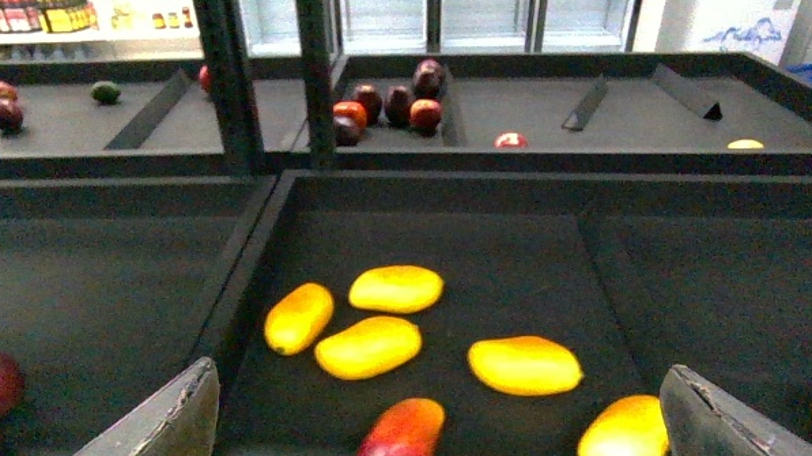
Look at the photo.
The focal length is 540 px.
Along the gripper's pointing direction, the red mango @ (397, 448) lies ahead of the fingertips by 27.5 centimeters.
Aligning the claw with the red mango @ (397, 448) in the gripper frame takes 0.6 centimeters left and 33.6 centimeters down.
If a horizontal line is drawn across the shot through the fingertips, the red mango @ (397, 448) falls below it.
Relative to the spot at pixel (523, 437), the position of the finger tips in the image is higher.
